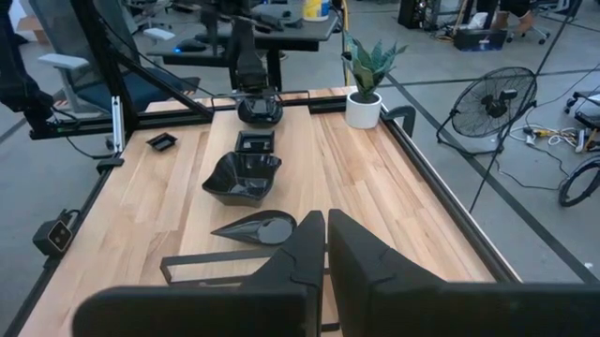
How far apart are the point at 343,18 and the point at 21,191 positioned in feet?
7.279

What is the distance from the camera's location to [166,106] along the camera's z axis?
969 millimetres

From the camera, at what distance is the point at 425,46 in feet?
13.547

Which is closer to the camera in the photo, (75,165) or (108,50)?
(108,50)

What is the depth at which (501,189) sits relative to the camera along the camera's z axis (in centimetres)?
189.3

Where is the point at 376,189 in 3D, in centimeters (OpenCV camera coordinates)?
(17.1, 4.1, 65.4)

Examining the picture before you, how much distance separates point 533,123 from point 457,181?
120.3 centimetres

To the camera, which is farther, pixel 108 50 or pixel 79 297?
pixel 108 50

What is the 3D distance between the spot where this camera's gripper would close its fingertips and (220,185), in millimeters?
312

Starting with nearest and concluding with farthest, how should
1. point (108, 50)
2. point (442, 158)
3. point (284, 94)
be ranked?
point (108, 50), point (284, 94), point (442, 158)

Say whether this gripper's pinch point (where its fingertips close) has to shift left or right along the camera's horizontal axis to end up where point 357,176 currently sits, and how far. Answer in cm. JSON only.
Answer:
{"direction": "right", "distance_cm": 12.8}

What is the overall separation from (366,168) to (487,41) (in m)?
4.258

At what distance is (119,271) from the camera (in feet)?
1.672

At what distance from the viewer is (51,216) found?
68.51 inches

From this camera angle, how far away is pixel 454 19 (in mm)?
4608

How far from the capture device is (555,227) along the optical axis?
165.0 cm

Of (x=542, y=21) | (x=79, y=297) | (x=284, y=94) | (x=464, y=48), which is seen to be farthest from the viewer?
(x=542, y=21)

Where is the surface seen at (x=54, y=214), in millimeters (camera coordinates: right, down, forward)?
(-1411, 258, 1752)

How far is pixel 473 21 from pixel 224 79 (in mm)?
3433

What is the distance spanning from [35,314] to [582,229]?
2.273 metres

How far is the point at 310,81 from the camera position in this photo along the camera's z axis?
3.010 meters

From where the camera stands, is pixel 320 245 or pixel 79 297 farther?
pixel 79 297

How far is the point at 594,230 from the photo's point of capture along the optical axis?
1621mm

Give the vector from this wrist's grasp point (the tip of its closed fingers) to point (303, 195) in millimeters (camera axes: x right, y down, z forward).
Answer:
(-1, 16, 321)

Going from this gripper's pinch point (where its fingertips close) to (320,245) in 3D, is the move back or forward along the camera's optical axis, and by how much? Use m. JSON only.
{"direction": "back", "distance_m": 0.034}

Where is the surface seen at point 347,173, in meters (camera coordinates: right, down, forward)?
(0.116, 0.007, 0.700)

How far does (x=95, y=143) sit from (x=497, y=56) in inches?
174.50
